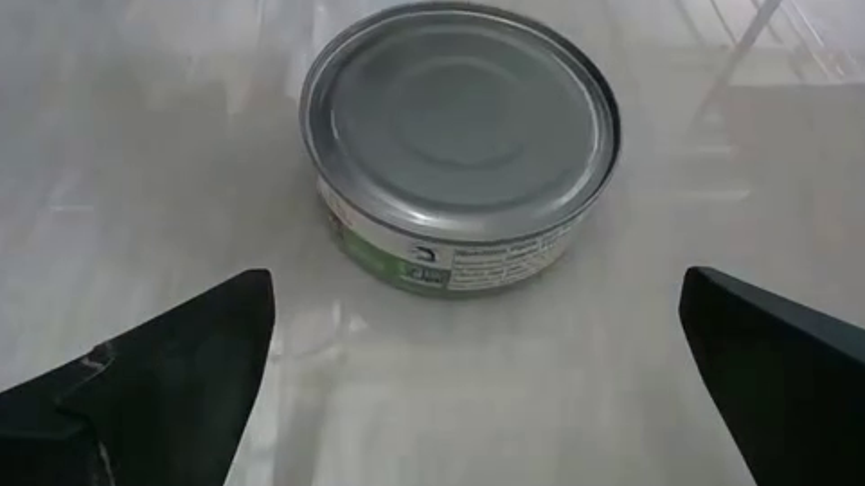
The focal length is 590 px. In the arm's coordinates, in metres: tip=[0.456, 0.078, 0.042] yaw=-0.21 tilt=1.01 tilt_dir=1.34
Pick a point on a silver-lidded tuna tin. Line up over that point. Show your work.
Silver-lidded tuna tin: pixel (461, 110)
Where the gripper would land: (468, 396)
Offset right in the image ≈ -0.003 m
Offset up in the image ≈ 0.063 m
Image right, in the arm's axes = (cos(yaw), sin(yaw)) = (cos(-0.21), sin(-0.21)) = (0.978, -0.208)
Image up, in the arm's axes = (-sin(yaw), cos(yaw)) = (0.208, 0.978)
Move = offset right * image right + offset up * image up = -0.003 * (0.978, -0.208) + 0.063 * (0.208, 0.978) = (0.010, 0.062) m
Target = tip + move = (0.456, 0.078) + (0.010, 0.062) = (0.466, 0.140) m
Distance to move = sqrt(0.010^2 + 0.062^2) = 0.063 m
Lined up before moving (within 0.02 m)? 0.063 >= 0.02, so no
